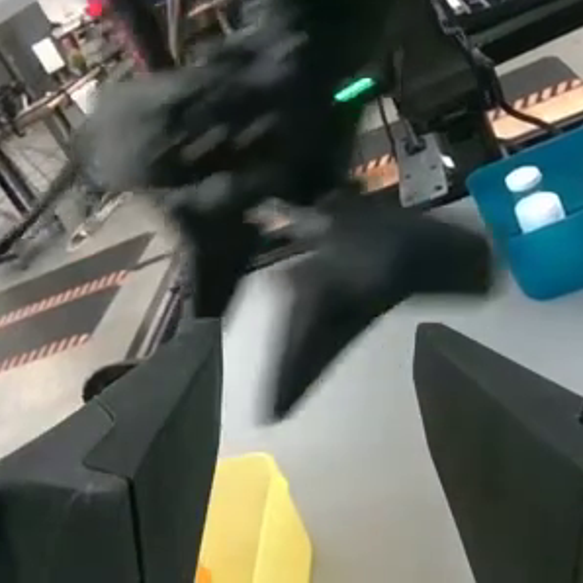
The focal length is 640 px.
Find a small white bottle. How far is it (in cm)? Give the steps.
Location: (538, 210)
Endpoints: (516, 219), (559, 201)
Size in pixels = sqrt((559 - 516)^2 + (219 - 201)^2) = 47 px
True size: about 3.3 cm
Depth = focal length * true size / size in pixels = 640 * 3.3 / 47 = 44.9 cm
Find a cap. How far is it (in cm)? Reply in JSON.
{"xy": [525, 175], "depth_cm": 53.7}
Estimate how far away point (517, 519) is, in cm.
7.2
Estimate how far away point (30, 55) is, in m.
4.27
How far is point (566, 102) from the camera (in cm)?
73.8
